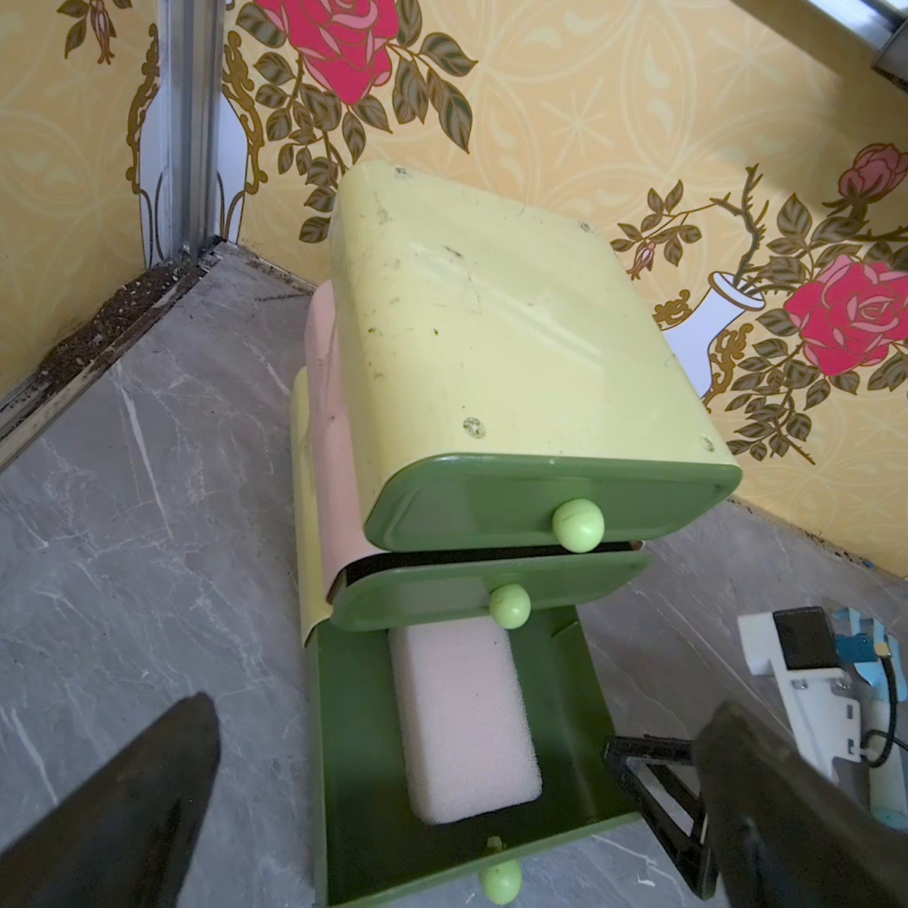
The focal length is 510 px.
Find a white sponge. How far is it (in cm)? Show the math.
Pixel: (473, 770)
Endpoints: (401, 728), (524, 709)
Span in pixels = sqrt((524 - 401)^2 + (728 - 709)^2) = 124 px
Actual span ≈ 7.5 cm
Distance = focal length * actual span / span in pixels = 510 * 7.5 / 124 = 30.8 cm
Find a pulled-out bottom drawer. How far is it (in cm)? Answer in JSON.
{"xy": [382, 856], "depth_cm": 29.2}
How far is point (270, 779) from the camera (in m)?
0.295
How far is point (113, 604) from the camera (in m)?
0.316
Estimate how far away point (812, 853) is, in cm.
6.7
